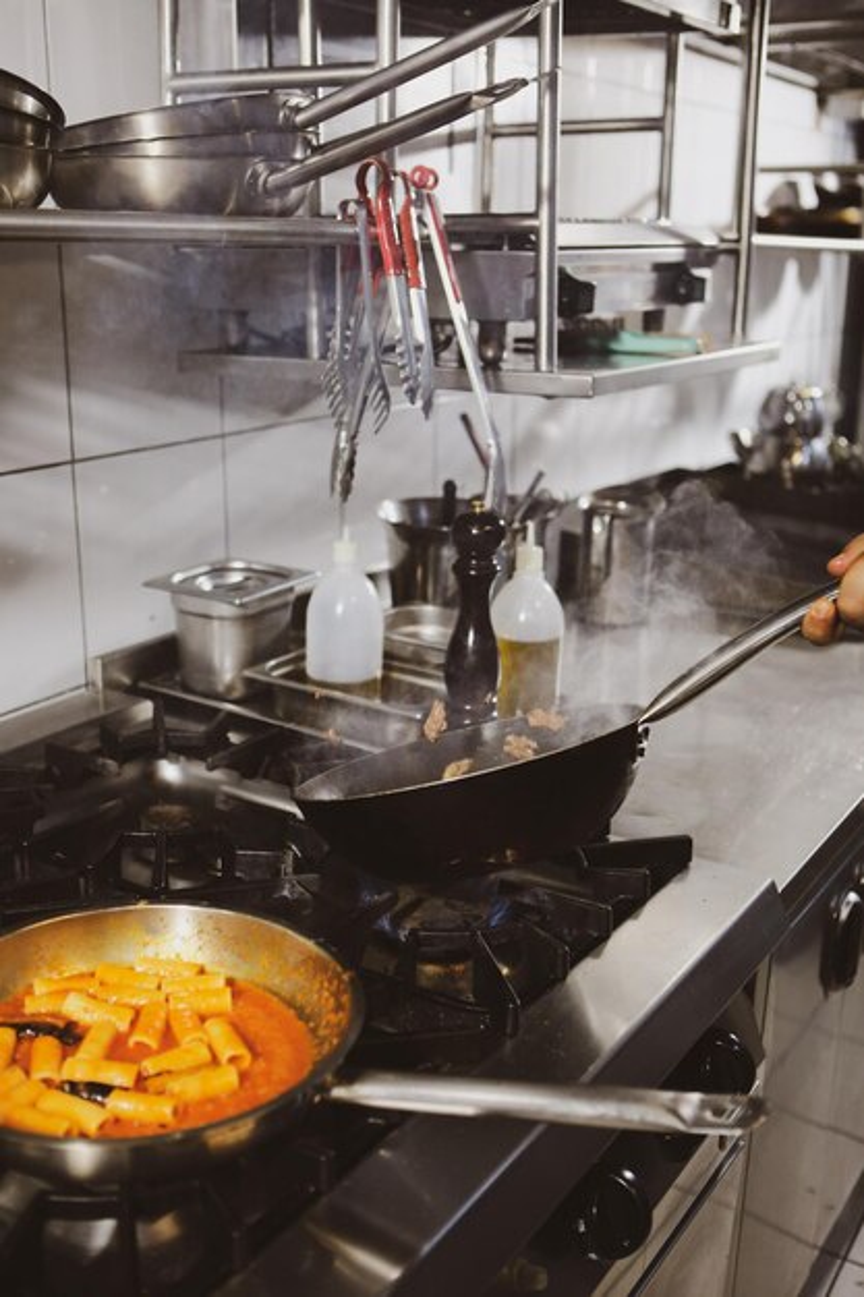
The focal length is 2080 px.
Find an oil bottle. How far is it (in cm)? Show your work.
Location: (527, 635)
Endpoints: (525, 711), (529, 523)
Span in pixels = √((529 − 525)² + (711 − 523)²) = 188 px
True span ≈ 21.5 cm
Distance from the camera = focal length × true span / span in pixels = 2080 × 21.5 / 188 = 237.9 cm
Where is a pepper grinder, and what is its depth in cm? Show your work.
Location: (473, 620)
Endpoints: (469, 724), (479, 500)
Span in pixels = √((479 − 469)² + (724 − 500)²) = 224 px
True span ≈ 24.2 cm
Distance from the camera = focal length × true span / span in pixels = 2080 × 24.2 / 224 = 224.7 cm
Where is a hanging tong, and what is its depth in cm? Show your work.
Location: (465, 336)
Endpoints: (423, 166), (502, 514)
Span in pixels = √((502 − 423)² + (514 − 166)²) = 357 px
True span ≈ 37.6 cm
Distance from the camera = focal length × true span / span in pixels = 2080 × 37.6 / 357 = 219.1 cm
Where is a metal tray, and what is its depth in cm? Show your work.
Location: (353, 707)
Endpoints: (247, 678), (427, 709)
Span in pixels = √((427 − 247)² + (709 − 678)²) = 183 px
True span ≈ 20.2 cm
Distance from the camera = focal length × true span / span in pixels = 2080 × 20.2 / 183 = 229.6 cm
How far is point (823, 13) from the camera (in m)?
2.761
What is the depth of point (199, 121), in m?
1.893
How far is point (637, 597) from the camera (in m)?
2.843
